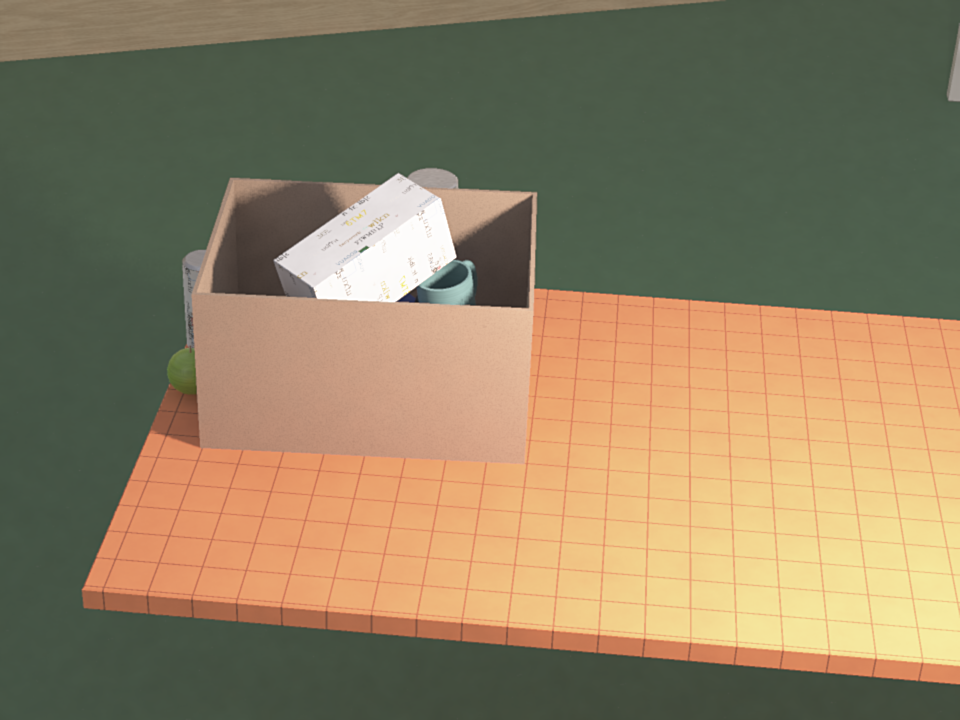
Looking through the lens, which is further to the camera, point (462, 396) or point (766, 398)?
point (766, 398)

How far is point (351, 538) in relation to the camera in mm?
2162

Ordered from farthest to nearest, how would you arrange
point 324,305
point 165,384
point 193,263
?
1. point 165,384
2. point 193,263
3. point 324,305

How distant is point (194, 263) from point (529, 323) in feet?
1.61

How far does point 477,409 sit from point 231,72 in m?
2.95

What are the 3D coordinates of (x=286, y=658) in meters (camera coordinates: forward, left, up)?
(3.057, 0.316, -0.488)

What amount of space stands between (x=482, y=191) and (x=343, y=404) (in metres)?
0.36

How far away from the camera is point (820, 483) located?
228.4 centimetres

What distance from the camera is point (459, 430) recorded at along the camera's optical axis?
2.27m

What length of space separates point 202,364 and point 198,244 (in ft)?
6.61

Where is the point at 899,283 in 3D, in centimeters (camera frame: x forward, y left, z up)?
(416.9, -93.6, 17.1)

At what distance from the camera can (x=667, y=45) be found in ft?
17.27

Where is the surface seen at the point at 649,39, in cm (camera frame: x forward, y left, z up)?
(529.7, -48.0, 90.8)

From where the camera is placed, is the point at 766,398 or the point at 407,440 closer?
the point at 407,440

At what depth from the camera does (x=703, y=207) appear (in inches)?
174.99

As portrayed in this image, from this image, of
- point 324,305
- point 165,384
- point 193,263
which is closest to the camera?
point 324,305

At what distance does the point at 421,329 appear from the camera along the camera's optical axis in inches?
86.54

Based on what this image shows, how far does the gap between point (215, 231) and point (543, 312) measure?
1.691 ft

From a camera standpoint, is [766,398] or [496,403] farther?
[766,398]

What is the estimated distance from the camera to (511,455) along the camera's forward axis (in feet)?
7.51

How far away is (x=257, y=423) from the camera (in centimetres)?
227.9

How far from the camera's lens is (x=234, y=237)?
8.086 feet

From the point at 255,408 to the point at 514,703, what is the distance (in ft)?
3.05
